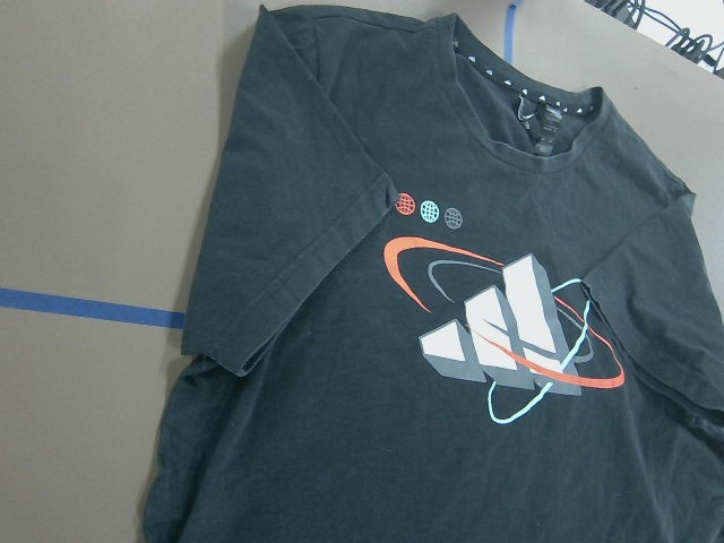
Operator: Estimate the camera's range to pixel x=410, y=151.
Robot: roughly 42.4 cm
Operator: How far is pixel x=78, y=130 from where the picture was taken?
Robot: roughly 31.5 cm
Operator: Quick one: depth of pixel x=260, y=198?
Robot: roughly 35.4 cm
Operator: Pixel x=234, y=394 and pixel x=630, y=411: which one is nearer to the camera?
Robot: pixel x=234, y=394
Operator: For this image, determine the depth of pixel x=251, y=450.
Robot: roughly 32.6 cm
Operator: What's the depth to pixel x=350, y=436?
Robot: roughly 35.6 cm
